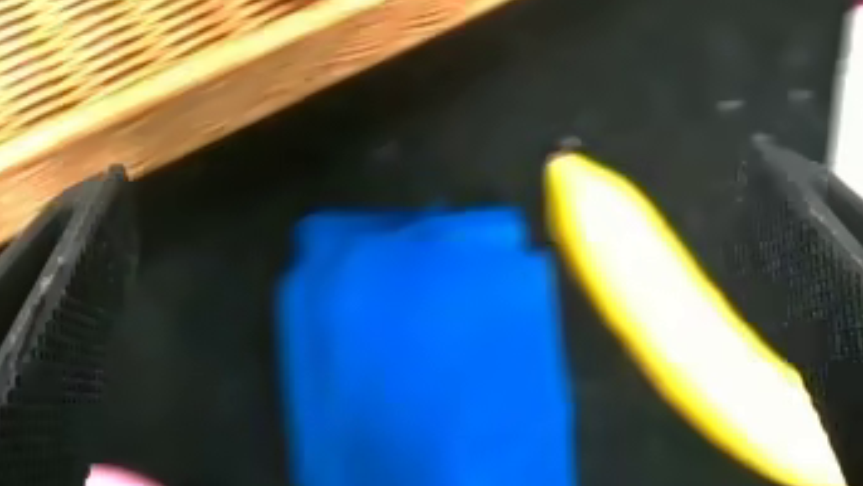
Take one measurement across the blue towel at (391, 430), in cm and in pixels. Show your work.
Real size ≈ 9.4 cm
Endpoints: (291, 435), (573, 423)
Size in the image = sqrt((573 - 291)^2 + (435 - 423)^2) = 282 px
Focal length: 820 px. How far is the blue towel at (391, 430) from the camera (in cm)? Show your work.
Distance from the camera = focal length * real size / size in the image = 820 * 9.4 / 282 = 27.3 cm
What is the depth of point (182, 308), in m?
0.280
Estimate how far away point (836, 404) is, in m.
0.097
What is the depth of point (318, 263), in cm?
27.0
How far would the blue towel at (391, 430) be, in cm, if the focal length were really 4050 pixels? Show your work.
Distance from the camera = focal length * real size / size in the image = 4050 * 9.4 / 282 = 135.0 cm
